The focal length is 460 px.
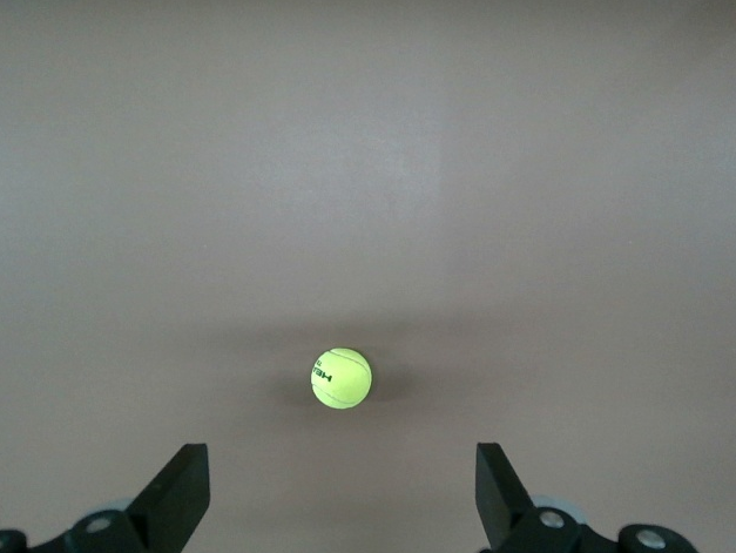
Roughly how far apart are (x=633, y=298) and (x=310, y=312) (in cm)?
37.9

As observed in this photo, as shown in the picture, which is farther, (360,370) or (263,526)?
(263,526)

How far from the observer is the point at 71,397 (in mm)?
533

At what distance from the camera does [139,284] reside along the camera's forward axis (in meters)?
0.522

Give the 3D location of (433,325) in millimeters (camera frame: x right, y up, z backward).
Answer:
(77, -57, -530)

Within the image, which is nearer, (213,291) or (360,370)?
(360,370)

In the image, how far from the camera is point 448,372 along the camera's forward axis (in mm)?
535

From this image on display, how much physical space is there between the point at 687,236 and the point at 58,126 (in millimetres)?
727

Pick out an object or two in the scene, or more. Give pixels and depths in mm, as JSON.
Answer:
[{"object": "ball", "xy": [343, 378], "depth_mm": 472}]

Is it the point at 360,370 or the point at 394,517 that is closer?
the point at 360,370

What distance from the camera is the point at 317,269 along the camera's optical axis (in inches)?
20.56

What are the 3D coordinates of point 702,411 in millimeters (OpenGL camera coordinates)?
(407, -164, -543)

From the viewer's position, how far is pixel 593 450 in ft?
1.790

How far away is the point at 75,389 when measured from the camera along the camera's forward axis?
532mm

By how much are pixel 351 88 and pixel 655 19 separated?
347 mm

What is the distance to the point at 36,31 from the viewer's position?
19.49 inches

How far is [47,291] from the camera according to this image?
1.710ft

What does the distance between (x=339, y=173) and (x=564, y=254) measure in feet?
0.900
